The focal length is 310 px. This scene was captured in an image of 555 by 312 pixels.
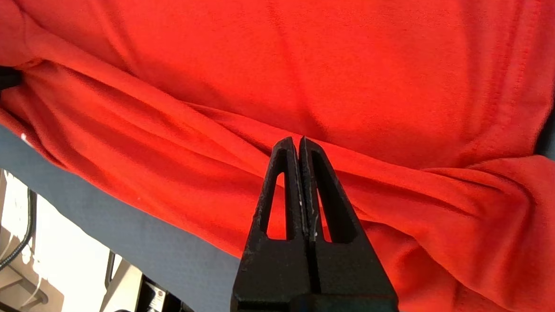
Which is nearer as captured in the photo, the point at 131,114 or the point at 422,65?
the point at 422,65

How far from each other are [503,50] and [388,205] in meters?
0.093

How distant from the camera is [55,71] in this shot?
254mm

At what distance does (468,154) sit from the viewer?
6.03 inches

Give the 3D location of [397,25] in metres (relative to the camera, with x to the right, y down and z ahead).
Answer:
(0.063, -0.069, 0.163)

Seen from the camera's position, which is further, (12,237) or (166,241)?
(12,237)

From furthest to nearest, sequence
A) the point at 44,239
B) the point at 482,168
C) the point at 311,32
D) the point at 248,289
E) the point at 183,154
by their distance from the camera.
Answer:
the point at 44,239 → the point at 183,154 → the point at 311,32 → the point at 482,168 → the point at 248,289

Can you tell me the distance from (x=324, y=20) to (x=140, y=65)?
0.142 meters

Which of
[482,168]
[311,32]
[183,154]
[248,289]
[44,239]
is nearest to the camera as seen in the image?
[248,289]

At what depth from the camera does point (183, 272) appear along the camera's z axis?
0.846 ft

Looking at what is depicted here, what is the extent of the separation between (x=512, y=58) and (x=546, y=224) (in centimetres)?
7.8

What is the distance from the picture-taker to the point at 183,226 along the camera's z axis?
0.767 feet

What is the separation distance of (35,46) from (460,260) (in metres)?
0.333

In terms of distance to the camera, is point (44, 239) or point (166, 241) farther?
point (44, 239)

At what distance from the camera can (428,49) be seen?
6.31 inches

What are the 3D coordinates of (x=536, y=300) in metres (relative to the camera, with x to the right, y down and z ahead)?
(0.101, 0.057, 0.122)

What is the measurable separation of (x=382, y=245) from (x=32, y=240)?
165.6 centimetres

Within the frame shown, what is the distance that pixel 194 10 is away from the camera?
0.208 metres

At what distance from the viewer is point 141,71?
22.9cm

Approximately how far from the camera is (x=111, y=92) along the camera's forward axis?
0.770 feet

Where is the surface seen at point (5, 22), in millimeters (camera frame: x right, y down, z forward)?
(-237, -116, 258)

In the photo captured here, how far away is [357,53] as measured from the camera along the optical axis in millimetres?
171

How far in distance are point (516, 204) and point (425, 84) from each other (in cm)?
7.0
